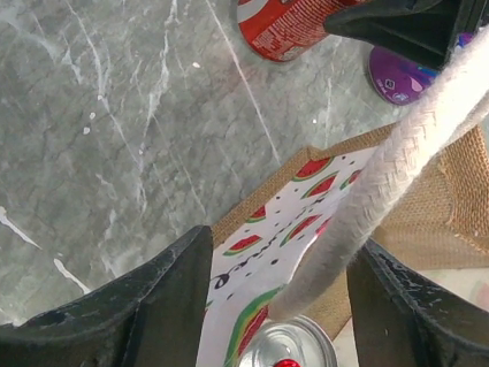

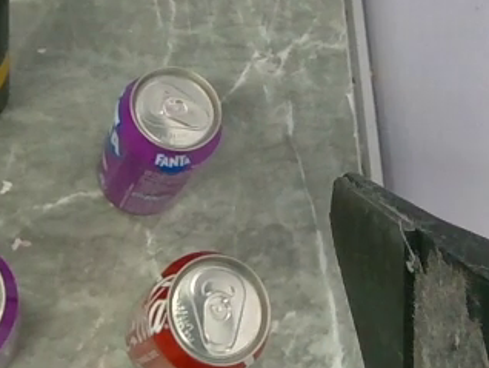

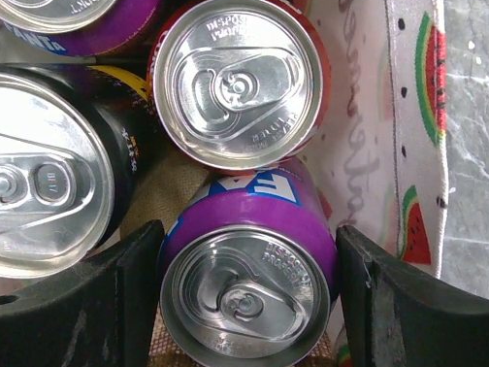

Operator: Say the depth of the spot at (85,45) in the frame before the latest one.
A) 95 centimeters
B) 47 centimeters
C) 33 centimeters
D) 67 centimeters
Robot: B
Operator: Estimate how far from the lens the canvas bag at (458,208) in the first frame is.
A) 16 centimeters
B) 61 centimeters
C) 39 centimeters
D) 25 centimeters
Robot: D
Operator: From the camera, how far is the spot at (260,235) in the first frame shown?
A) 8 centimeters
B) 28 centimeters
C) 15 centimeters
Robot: B
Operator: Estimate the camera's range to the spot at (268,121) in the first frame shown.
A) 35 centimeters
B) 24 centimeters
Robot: A
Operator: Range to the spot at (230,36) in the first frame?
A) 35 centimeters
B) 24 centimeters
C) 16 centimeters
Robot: A
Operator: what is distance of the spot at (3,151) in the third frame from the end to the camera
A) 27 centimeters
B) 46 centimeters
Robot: A
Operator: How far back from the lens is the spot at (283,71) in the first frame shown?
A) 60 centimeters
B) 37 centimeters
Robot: B
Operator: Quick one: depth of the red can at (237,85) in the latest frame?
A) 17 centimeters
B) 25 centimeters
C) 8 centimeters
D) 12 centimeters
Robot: D
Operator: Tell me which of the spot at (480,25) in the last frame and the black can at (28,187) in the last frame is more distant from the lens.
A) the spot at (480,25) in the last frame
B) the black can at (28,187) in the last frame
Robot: A
